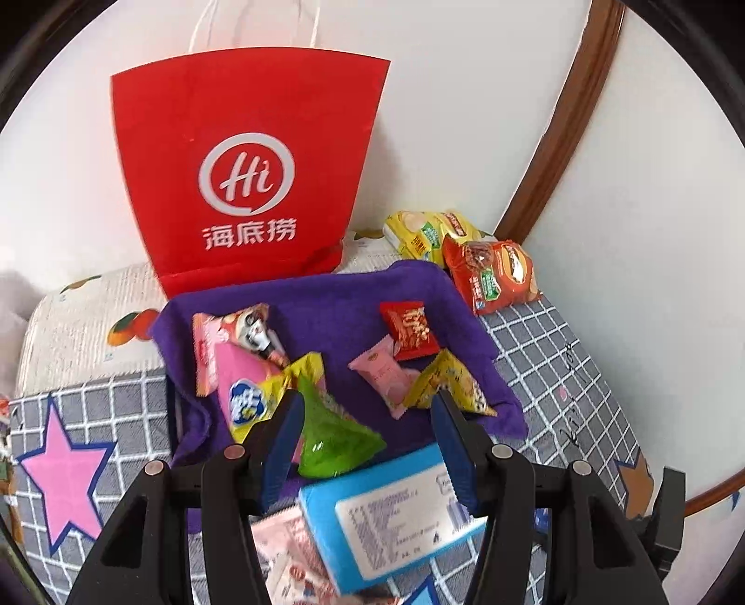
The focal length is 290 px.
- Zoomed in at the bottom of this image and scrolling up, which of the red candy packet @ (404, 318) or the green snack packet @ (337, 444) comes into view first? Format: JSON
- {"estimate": "the green snack packet"}
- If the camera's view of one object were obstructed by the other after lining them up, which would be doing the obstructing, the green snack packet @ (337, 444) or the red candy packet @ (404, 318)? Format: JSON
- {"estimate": "the green snack packet"}
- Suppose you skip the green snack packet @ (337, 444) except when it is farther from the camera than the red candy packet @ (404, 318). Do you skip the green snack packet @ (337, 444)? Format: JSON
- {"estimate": "yes"}
